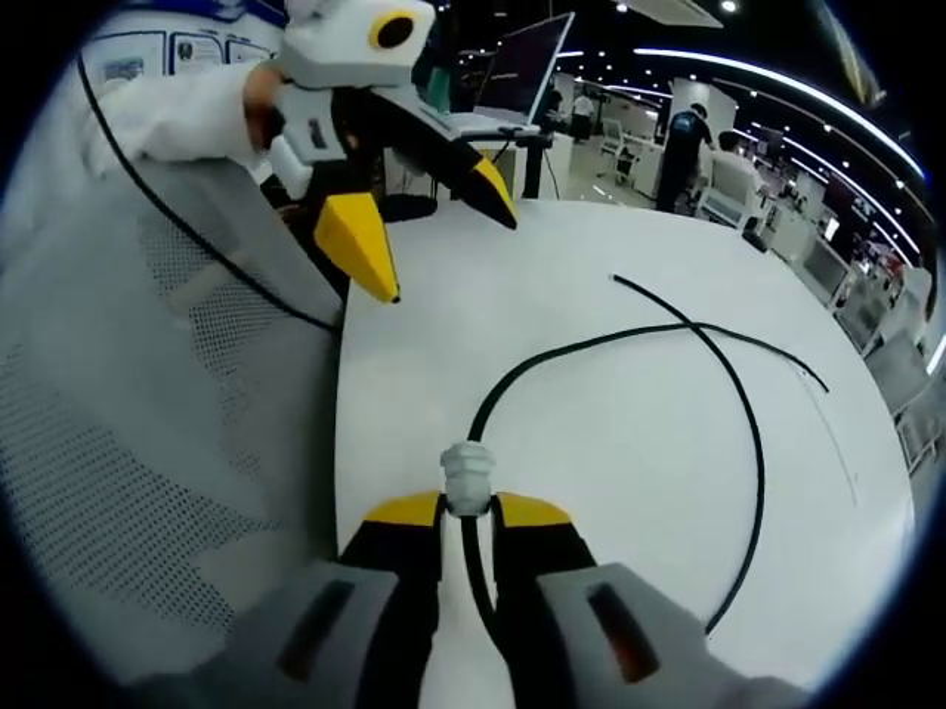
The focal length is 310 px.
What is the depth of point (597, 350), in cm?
27.5
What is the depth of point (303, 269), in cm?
25.9
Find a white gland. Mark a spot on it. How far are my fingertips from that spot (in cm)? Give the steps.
Where the fingertips would meet: at (482, 498), depth ≈ 12.5 cm
White gland: at (469, 476), depth ≈ 12.1 cm
Ahead = object depth - fingertip depth = 12.1 - 12.5 = -0.4 cm
Right of the fingertips ≈ -0.5 cm
Down from the fingertips ≈ -1.3 cm
Total distance = √(ahead² + right² + down²) = √((-0.4)² + (-0.5)² + (-1.3)²) = 1.4 cm
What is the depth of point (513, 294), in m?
0.326
